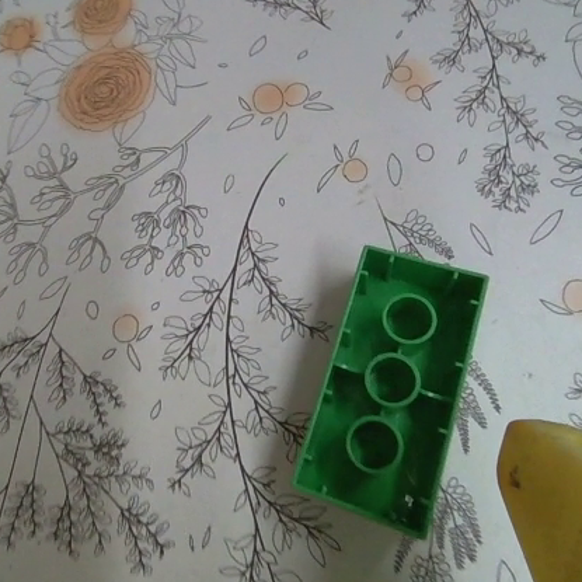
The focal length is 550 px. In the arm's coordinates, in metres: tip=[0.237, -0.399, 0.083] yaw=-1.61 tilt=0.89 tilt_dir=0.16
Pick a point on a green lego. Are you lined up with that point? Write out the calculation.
Green lego: pixel (375, 450)
Spot straight below the gripper: (288, 469)
Gap right in the picture ≈ 0.024 m
Gap up in the picture ≈ 0.003 m
Picture right, in the arm's axes = (cos(yaw), sin(yaw)) = (cos(-1.61), sin(-1.61)) = (-0.039, -0.999)
Picture up, in the arm's axes = (-sin(yaw), cos(yaw)) = (0.999, -0.039)
Move = gap right * picture right + gap up * picture up = 0.024 * (-0.039, -0.999) + 0.003 * (0.999, -0.039) = (0.002, -0.024) m
Target = tip + move = (0.237, -0.399) + (0.002, -0.024) = (0.239, -0.423) m
Length of the move = sqrt(0.002^2 + (-0.024)^2) = 0.024 m
Lined up (within 0.02 m)? 0.024 >= 0.02, so no
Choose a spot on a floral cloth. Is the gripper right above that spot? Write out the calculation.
Floral cloth: pixel (94, 156)
Spot straight below the gripper: (288, 469)
Gap right in the picture ≈ -0.065 m
Gap up in the picture ≈ 0.109 m
Picture right, in the arm's axes = (cos(yaw), sin(yaw)) = (cos(-1.61), sin(-1.61)) = (-0.039, -0.999)
Picture up, in the arm's axes = (-sin(yaw), cos(yaw)) = (0.999, -0.039)
Move = gap right * picture right + gap up * picture up = -0.065 * (-0.039, -0.999) + 0.109 * (0.999, -0.039) = (0.111, 0.061) m
Target = tip + move = (0.237, -0.399) + (0.111, 0.061) = (0.348, -0.338) m
Length of the move = sqrt(0.111^2 + 0.061^2) = 0.127 m
Lined up (within 0.02 m)? 0.127 >= 0.02, so no
